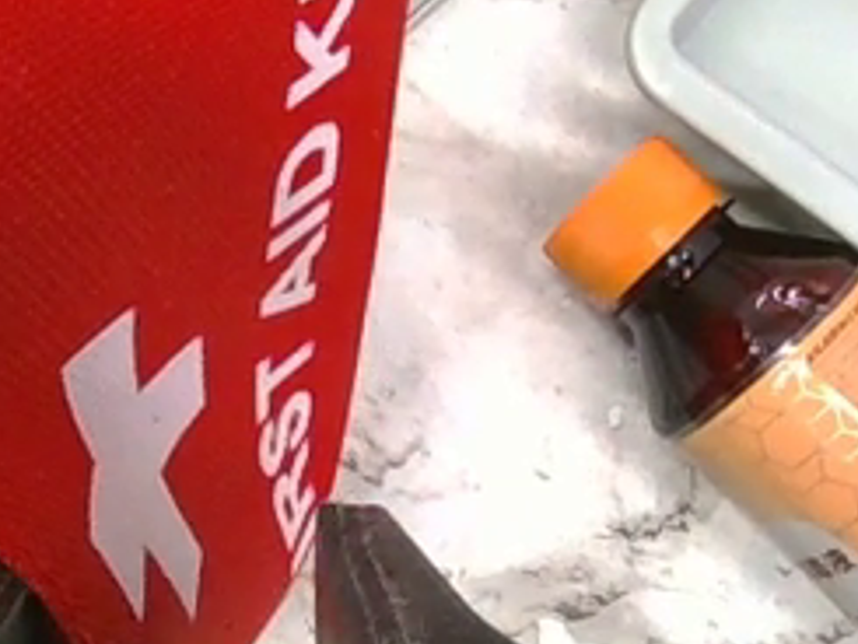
Before I do anything, I need to know how wide the orange cap seen at (639,215) is.
(A) 30 mm (B) 15 mm
B
Along its longest axis, how long is the orange cap seen at (639,215)?
(A) 47 mm (B) 27 mm
B
